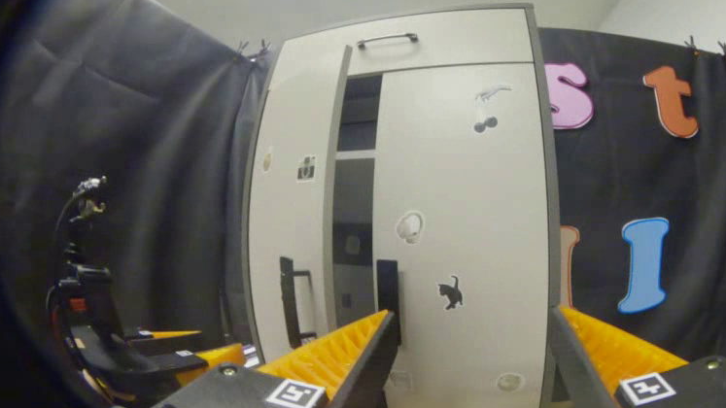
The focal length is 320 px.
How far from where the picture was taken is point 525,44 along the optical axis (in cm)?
39.5

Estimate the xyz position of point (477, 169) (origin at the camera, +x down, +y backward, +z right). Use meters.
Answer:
(-0.054, -0.404, 0.156)

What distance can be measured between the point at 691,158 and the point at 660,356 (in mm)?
898

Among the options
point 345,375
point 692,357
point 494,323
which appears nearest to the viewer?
point 345,375

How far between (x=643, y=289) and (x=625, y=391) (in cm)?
83.8

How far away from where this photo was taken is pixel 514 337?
36.1 centimetres

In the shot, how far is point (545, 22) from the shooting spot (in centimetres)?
173.0

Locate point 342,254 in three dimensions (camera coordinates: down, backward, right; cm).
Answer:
(13.9, -76.9, -5.5)

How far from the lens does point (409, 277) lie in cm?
42.9

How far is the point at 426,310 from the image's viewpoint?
1.362 feet

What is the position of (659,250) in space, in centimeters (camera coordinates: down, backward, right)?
(16.2, -52.9, 74.5)

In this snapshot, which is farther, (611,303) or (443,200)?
(611,303)

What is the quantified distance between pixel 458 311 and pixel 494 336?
6.7cm

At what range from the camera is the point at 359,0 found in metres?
1.826

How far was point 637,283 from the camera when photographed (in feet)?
1.824

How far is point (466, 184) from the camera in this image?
40.8cm

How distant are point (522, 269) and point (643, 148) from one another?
60.2cm

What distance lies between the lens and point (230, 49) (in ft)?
2.907

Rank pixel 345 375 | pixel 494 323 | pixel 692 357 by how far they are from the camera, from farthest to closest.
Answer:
pixel 692 357 > pixel 494 323 > pixel 345 375

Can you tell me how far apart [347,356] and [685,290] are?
3.142 feet

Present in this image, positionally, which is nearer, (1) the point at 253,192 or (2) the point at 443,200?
(2) the point at 443,200

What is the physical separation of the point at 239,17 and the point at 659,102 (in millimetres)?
2755

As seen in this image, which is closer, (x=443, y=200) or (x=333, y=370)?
(x=333, y=370)
